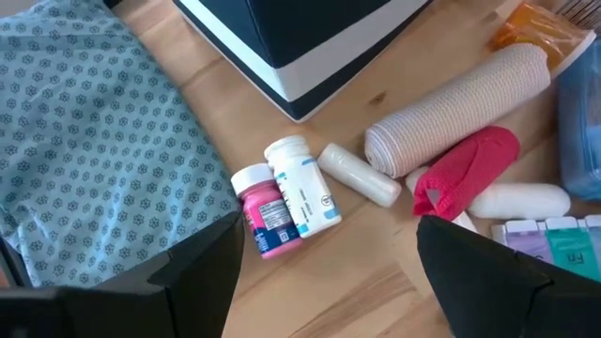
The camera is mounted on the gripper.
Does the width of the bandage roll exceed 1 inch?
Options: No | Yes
Yes

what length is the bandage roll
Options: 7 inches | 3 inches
7 inches

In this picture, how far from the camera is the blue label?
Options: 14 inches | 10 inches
10 inches

